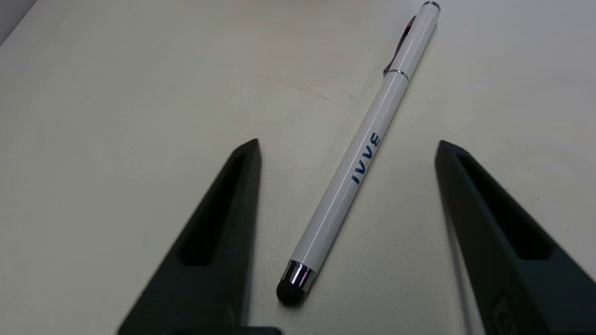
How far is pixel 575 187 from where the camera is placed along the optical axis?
117mm

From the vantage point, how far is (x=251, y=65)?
0.153 meters

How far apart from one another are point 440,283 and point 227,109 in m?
0.098

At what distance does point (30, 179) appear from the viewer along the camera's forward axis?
5.16 inches

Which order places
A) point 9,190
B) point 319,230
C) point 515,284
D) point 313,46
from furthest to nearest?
1. point 313,46
2. point 9,190
3. point 319,230
4. point 515,284

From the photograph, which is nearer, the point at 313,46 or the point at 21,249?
the point at 21,249

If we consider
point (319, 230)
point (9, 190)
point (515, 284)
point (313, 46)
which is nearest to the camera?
point (515, 284)

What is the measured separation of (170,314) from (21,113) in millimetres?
122

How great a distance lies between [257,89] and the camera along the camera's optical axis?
14.6 cm

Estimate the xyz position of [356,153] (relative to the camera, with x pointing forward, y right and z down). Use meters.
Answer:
(0.119, 0.020, -0.005)

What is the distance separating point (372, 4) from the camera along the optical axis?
16.9 cm

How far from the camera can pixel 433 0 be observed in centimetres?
16.9

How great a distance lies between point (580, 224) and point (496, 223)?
2.07 inches

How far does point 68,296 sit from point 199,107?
7.6 cm

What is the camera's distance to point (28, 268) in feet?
0.378

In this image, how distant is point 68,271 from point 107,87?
0.244ft

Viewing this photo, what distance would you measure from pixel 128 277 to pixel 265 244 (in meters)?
0.042

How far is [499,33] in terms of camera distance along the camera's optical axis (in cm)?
15.6

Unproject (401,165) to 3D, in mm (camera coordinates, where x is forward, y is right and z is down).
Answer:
(125, 37, -1)

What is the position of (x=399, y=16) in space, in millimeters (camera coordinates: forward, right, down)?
(164, 47, -70)

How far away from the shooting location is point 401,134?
0.432 feet

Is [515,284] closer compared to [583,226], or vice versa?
[515,284]

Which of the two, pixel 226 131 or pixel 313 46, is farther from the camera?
pixel 313 46
